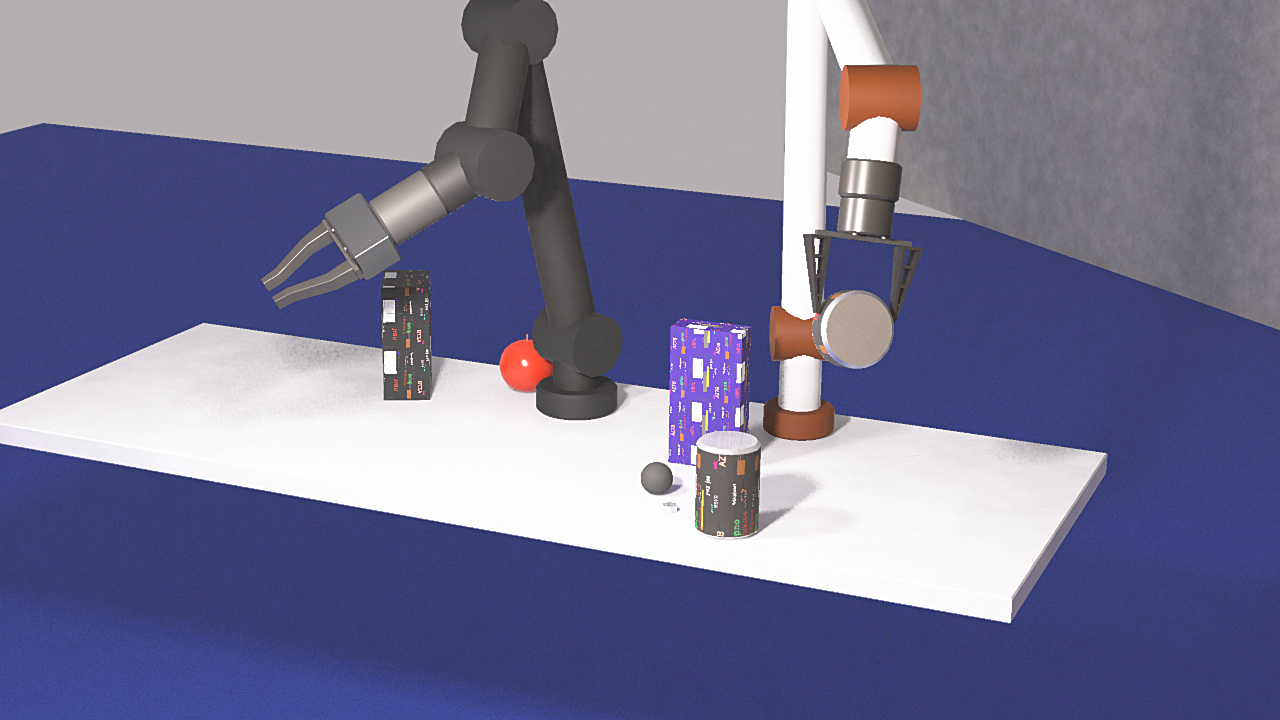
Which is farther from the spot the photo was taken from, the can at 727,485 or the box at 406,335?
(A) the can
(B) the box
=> (B) the box
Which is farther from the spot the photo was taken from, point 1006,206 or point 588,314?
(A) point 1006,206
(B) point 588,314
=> (A) point 1006,206
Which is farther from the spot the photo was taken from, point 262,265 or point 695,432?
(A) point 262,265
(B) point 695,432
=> (A) point 262,265
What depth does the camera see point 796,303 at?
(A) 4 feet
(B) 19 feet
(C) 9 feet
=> (C) 9 feet
